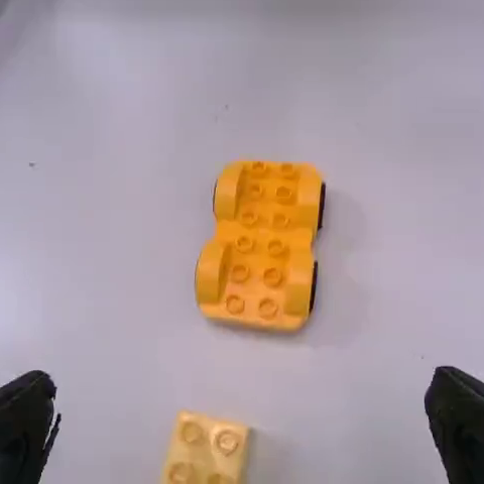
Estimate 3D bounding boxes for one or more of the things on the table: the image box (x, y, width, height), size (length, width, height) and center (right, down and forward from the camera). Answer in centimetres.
1. yellow toy car base: [196, 161, 129, 170]; [9.4, 5.8, 3.2]; [1.2, 0.0, 21.5] cm

